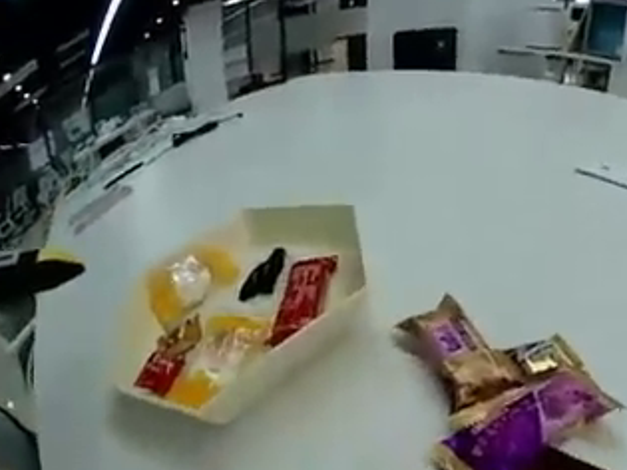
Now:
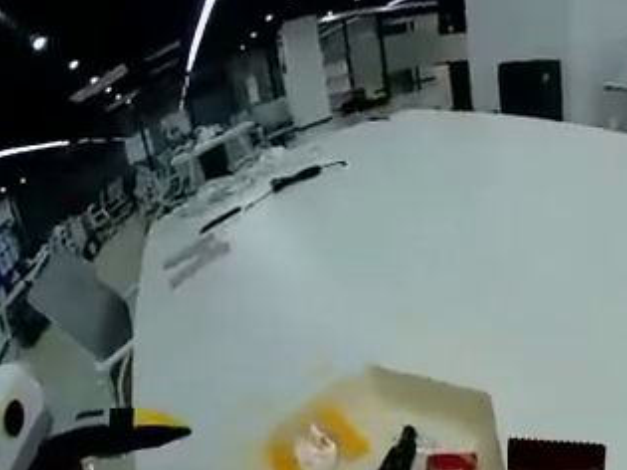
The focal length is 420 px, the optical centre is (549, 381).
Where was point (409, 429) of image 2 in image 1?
[278, 250]
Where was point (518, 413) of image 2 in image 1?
[382, 234]
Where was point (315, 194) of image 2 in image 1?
[213, 141]
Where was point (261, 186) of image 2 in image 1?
[162, 144]
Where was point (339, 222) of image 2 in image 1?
[234, 151]
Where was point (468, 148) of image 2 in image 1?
[363, 95]
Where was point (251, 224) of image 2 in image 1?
[153, 172]
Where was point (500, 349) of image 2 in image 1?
[370, 199]
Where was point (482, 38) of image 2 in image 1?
[381, 11]
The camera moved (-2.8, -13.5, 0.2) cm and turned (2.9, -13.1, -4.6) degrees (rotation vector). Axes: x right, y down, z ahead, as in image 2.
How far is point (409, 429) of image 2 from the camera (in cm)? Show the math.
Match in image 1: (278, 250)
Lens distortion: too large to triangulate
Estimated depth ~ 29.9 cm
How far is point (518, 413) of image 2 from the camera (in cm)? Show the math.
Match in image 1: (382, 234)
Lens distortion: too large to triangulate
Estimated depth ~ 33.1 cm
